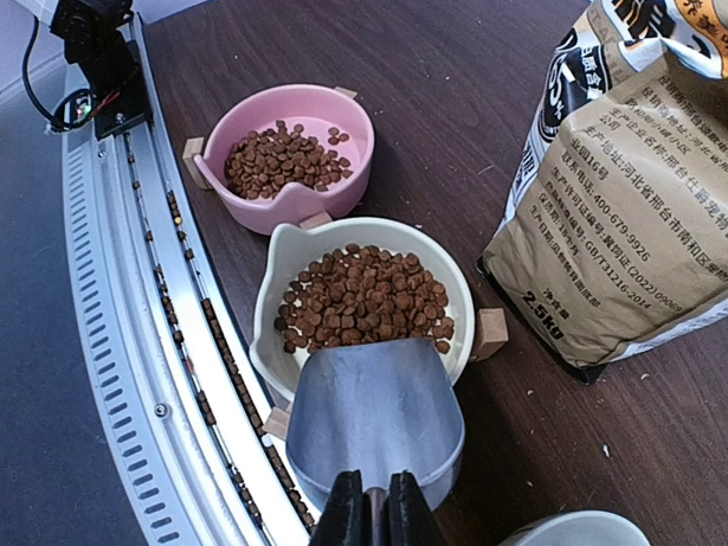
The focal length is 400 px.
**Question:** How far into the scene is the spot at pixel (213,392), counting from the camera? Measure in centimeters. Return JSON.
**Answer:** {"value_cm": 25.5}

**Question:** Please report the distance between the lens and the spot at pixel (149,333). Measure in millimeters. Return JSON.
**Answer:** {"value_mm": 270}

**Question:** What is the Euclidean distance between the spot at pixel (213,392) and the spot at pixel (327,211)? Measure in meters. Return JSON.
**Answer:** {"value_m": 0.147}

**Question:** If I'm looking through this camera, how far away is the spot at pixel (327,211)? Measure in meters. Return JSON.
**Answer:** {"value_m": 0.269}

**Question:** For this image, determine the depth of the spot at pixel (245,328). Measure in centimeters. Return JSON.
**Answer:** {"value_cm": 27.5}

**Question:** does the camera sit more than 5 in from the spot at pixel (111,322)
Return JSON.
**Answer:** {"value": true}

